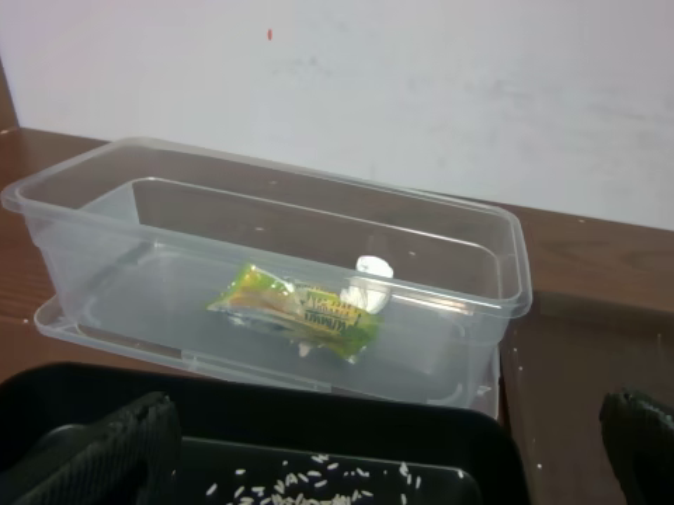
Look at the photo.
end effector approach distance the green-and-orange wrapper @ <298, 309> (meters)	0.16
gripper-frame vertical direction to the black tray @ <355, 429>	down
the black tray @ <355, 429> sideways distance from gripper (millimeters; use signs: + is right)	-18
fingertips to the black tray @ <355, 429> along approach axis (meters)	0.12
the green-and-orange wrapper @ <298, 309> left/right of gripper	left
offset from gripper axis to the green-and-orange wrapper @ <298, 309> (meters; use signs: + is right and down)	[-0.05, 0.08]
